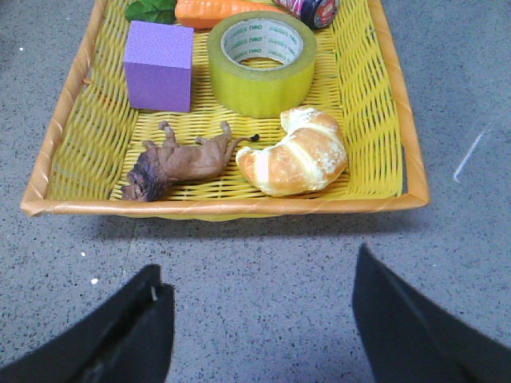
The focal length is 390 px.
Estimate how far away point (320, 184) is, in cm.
32.1
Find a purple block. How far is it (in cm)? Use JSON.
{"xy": [158, 52], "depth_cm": 36.3}
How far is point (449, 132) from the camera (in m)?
0.401
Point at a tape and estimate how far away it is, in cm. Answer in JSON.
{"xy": [254, 92], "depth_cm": 37.4}
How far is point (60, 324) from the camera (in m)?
0.293
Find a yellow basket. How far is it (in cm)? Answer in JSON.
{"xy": [91, 148], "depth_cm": 33.7}
